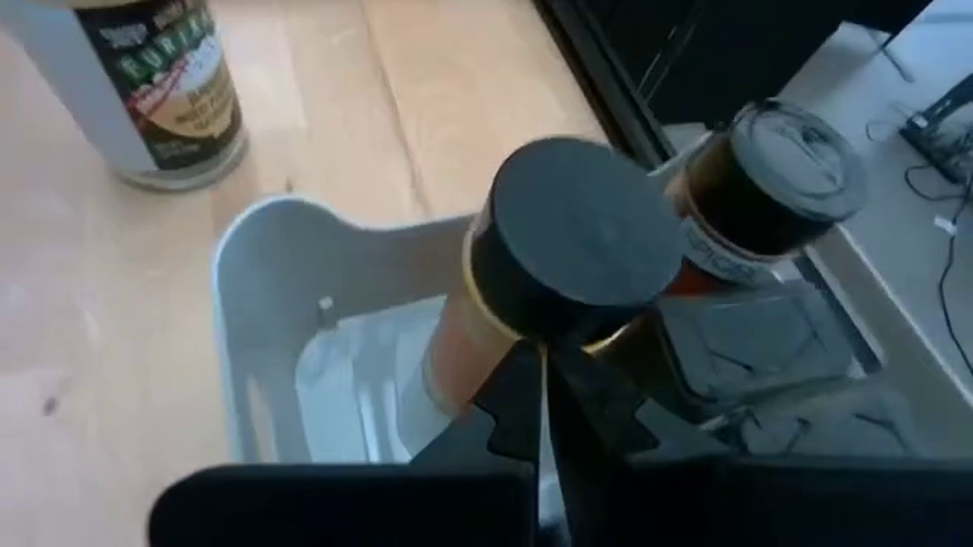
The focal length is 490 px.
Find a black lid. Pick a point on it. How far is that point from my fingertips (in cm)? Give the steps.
Where the fingertips would meet: at (537, 359), depth ≈ 10.9 cm
Black lid: at (575, 252), depth ≈ 9.8 cm
Ahead = object depth - fingertip depth = 9.8 - 10.9 = -1.1 cm
Right of the fingertips ≈ 0.6 cm
Down from the fingertips ≈ -2.3 cm
Total distance = √(ahead² + right² + down²) = √((-1.1)² + 0.6² + (-2.3)²) = 2.6 cm
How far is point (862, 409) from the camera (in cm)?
13.1
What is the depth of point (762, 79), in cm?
149.8
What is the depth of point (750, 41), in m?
1.35
